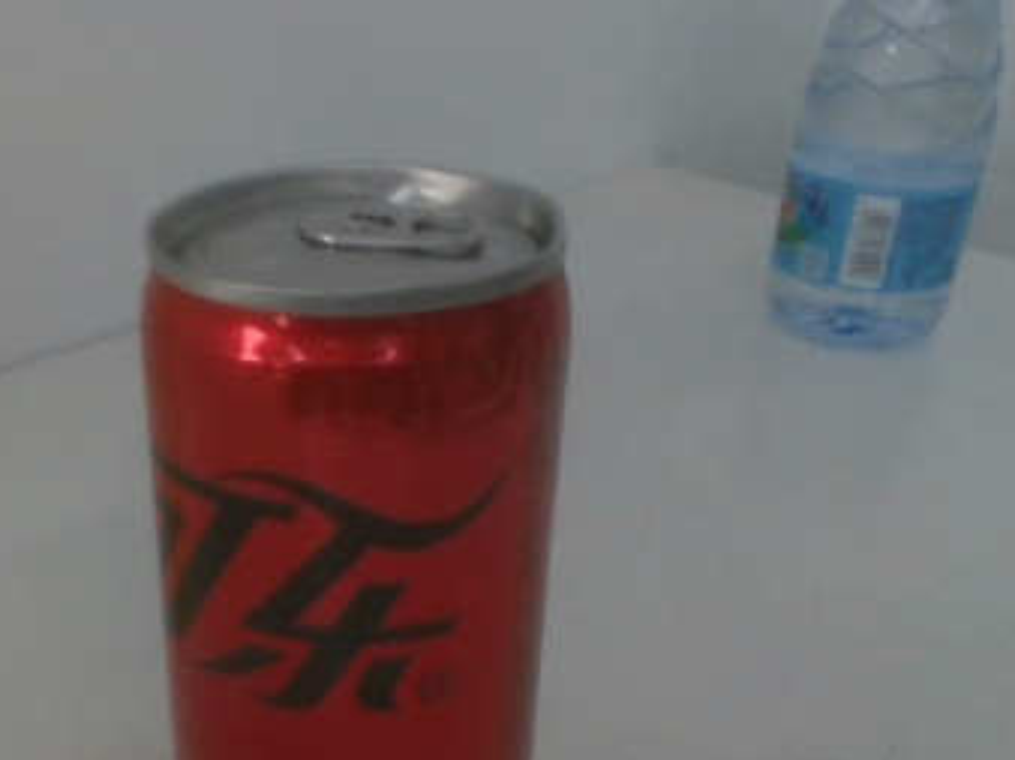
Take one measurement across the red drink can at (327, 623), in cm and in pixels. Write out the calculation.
Real size ≈ 5.2 cm
Edges: (166, 623), (539, 623)
Apparent size = 539 - 166 = 373 px
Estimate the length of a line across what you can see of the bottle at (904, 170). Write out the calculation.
Real size ≈ 6.2 cm
Edges: (797, 144), (978, 188)
Apparent size = sqrt((978 - 797)^2 + (188 - 144)^2) = 186 px
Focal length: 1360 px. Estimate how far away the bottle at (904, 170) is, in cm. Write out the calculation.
Depth = focal length * real size / apparent size = 1360 * 6.2 / 186 = 45.3 cm
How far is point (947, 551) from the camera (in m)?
0.39
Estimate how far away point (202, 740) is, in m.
0.19
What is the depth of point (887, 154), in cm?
46.0
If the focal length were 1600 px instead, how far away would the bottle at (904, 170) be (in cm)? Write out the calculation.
Depth = focal length * real size / apparent size = 1600 * 6.2 / 186 = 53.3 cm
